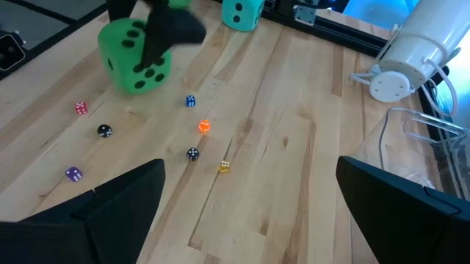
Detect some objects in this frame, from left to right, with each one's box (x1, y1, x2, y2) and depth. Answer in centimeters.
purple die: [65, 166, 82, 182]; 29.2 cm
red die: [75, 101, 87, 115]; 34.8 cm
black die: [97, 124, 112, 138]; 33.2 cm
blue die: [186, 95, 195, 107]; 39.4 cm
black die: [187, 147, 200, 161]; 33.5 cm
orange die: [198, 120, 211, 133]; 37.1 cm
yellow die: [219, 160, 230, 173]; 33.8 cm
large turquoise foam die: [222, 0, 264, 32]; 53.5 cm
clear plastic container: [352, 108, 470, 201]; 44.3 cm

